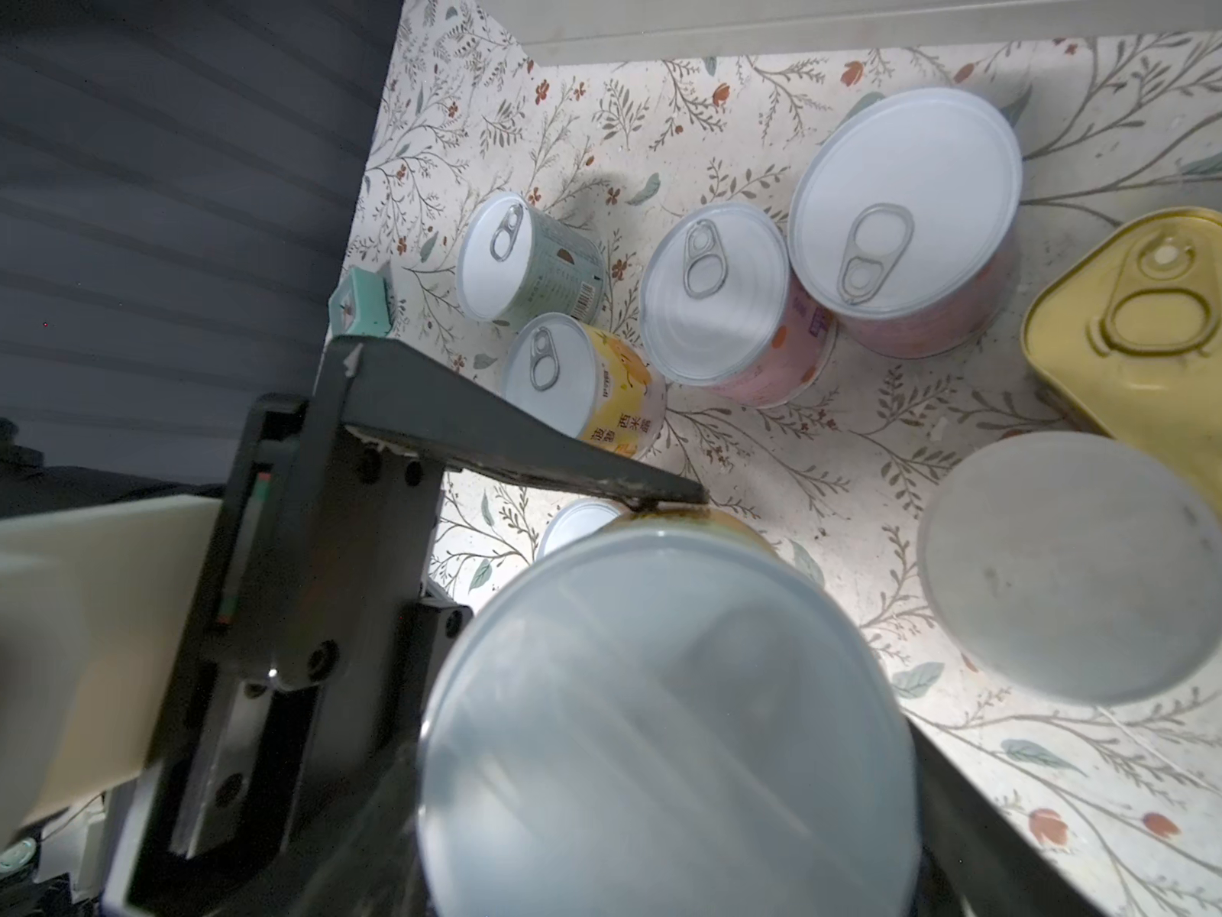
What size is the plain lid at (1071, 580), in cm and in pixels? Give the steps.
Actual span: about 6.3 cm
Opposite edges: (1017, 685), (1138, 450)
Span in pixels = sqrt((1138 - 1017)^2 + (685 - 450)^2) = 264 px
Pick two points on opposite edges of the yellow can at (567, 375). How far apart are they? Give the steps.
Actual span: about 9.4 cm
Opposite edges: (508, 351), (663, 414)
Span in pixels = sqrt((663 - 508)^2 + (414 - 351)^2) = 167 px
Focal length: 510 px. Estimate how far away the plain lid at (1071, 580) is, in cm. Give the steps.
Depth = focal length * actual span / span in pixels = 510 * 6.3 / 264 = 12.2 cm
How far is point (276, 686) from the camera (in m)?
0.101
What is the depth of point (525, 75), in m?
0.413
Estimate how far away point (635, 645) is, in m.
0.074
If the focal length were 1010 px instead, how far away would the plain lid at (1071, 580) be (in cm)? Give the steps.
Depth = focal length * actual span / span in pixels = 1010 * 6.3 / 264 = 24.1 cm
